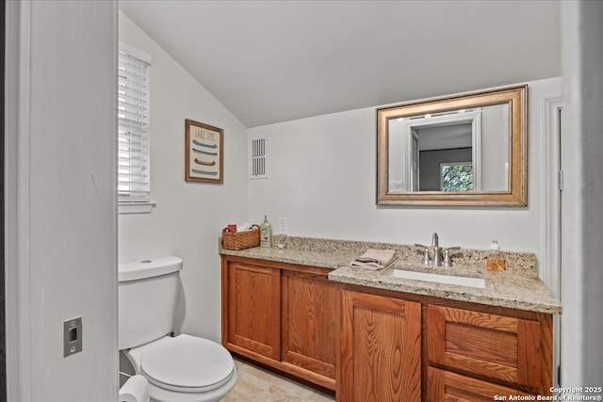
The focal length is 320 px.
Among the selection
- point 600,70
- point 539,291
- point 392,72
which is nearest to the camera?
point 600,70

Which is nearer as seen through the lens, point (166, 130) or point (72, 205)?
point (72, 205)

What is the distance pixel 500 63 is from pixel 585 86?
1.87 m

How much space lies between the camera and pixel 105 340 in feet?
1.93

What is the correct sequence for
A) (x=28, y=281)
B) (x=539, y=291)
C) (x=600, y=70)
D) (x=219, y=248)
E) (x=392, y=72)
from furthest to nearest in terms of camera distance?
(x=219, y=248), (x=392, y=72), (x=539, y=291), (x=28, y=281), (x=600, y=70)

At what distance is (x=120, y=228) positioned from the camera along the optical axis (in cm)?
185

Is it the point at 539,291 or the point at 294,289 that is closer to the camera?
the point at 539,291

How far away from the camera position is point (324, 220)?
2439 millimetres

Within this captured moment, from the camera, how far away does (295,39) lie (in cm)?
188

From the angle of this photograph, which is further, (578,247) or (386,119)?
(386,119)

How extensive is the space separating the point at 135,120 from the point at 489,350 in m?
2.26

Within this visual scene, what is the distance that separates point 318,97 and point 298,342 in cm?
170

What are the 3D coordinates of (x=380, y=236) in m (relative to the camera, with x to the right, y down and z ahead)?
(0.55, 0.25, 2.22)

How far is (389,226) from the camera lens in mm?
2186

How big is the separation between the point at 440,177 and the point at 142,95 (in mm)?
1974

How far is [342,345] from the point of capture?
5.58ft

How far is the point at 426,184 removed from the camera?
2.06m

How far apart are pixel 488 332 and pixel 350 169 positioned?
4.35 ft

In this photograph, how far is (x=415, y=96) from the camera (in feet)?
6.74

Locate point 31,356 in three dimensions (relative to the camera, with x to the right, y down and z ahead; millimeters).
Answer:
(-417, 240, 489)

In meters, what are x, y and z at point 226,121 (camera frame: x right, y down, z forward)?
(-0.62, -0.65, 2.61)

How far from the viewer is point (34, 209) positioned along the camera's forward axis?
19.3 inches

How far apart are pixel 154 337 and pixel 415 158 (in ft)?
6.43
